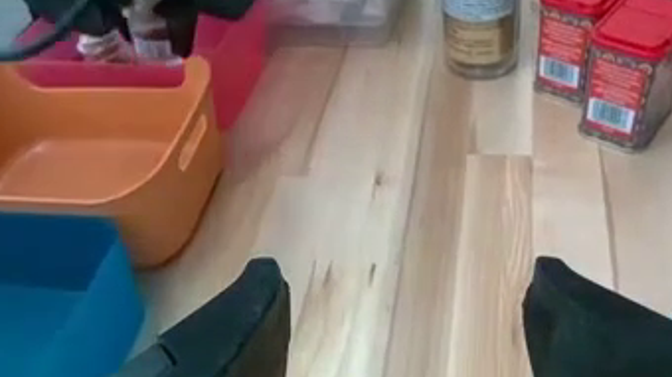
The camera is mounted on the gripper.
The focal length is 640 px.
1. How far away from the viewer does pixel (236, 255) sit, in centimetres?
41.6
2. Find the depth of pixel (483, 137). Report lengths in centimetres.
45.9
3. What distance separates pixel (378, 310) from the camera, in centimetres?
37.0
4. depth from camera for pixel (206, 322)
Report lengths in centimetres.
8.0
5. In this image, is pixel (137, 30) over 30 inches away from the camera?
No
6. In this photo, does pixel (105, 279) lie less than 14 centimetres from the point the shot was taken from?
No
